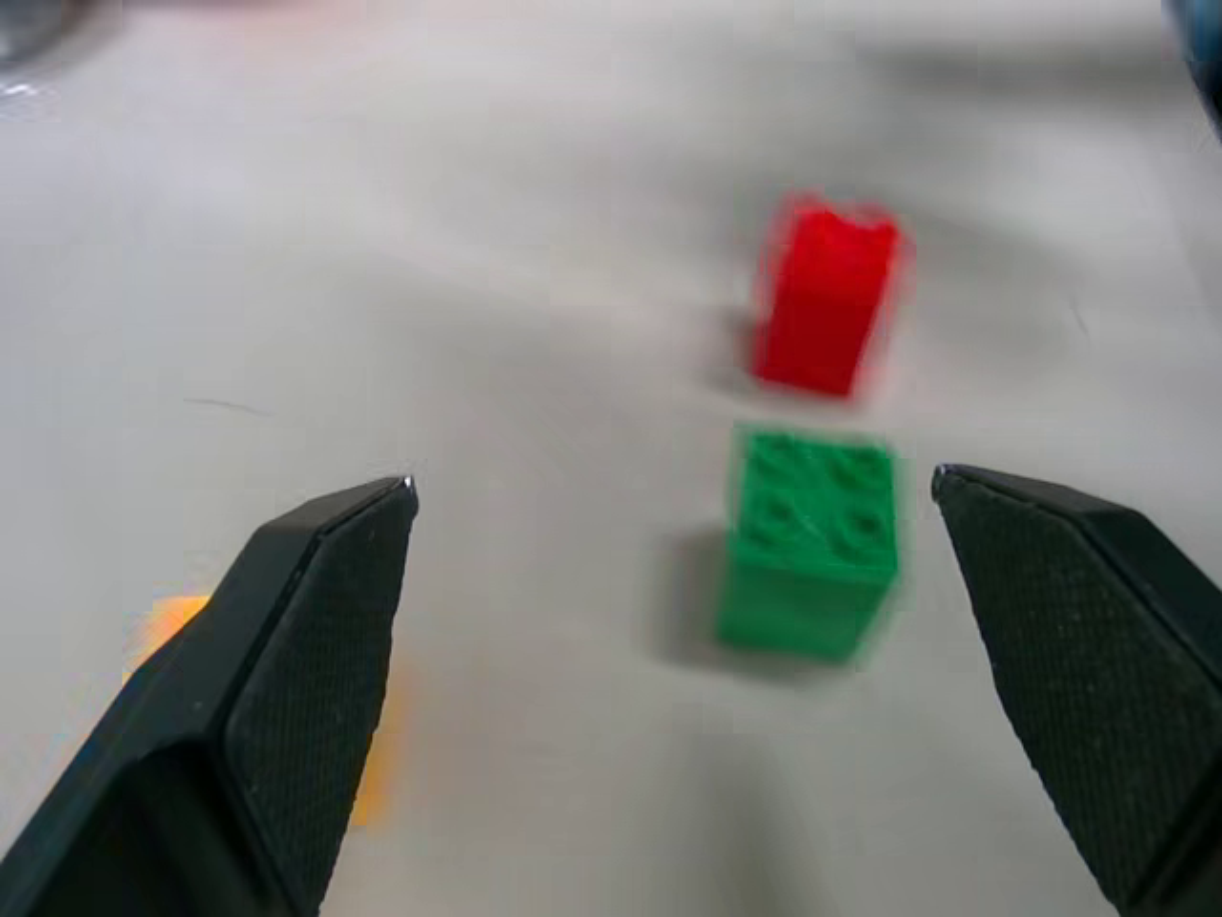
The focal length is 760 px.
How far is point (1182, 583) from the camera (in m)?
0.066
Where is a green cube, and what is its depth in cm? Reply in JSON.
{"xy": [812, 568], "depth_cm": 12.9}
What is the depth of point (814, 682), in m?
0.149
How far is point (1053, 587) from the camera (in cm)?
7.6
